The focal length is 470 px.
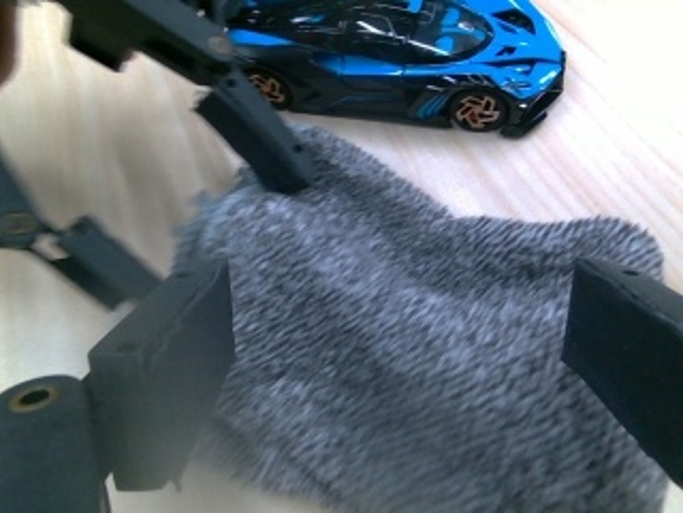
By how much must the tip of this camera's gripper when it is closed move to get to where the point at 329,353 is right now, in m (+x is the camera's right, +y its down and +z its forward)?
(-0.016, 0.018, 0.006)

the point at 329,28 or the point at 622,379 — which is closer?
the point at 622,379

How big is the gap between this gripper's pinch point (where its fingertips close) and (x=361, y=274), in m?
0.017

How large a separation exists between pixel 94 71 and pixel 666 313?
0.270 metres

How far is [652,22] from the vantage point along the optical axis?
0.210 m

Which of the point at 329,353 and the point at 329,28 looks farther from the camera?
the point at 329,28

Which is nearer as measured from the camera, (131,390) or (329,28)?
(131,390)

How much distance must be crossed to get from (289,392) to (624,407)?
0.073 metres

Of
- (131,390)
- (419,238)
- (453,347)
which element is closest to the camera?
(131,390)

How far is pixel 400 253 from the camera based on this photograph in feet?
0.462

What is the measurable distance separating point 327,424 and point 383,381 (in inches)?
0.68

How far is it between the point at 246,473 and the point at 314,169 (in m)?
0.092

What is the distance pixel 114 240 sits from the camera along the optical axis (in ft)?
0.384

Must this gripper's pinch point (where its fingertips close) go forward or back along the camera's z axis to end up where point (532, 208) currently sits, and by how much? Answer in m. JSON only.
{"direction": "forward", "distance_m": 0.059}

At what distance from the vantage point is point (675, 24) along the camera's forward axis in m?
0.208

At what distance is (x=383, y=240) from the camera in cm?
14.3

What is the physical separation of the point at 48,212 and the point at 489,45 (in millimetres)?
196

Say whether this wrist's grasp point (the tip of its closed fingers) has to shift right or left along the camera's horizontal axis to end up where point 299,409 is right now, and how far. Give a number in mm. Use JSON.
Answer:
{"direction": "left", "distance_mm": 23}

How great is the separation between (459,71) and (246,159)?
0.089 meters

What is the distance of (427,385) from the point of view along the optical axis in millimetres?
104

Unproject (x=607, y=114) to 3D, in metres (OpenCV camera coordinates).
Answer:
(0.110, -0.059, 0.188)

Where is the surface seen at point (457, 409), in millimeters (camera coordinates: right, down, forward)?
(25, 33, 100)

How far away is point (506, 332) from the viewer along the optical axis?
10.9cm

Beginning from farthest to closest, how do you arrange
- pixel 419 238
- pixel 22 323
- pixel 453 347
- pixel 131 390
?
1. pixel 22 323
2. pixel 419 238
3. pixel 453 347
4. pixel 131 390

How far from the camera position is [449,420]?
0.101 meters

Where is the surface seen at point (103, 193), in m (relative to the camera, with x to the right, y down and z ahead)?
(-0.102, -0.027, 0.201)

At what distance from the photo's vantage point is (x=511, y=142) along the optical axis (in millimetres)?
186
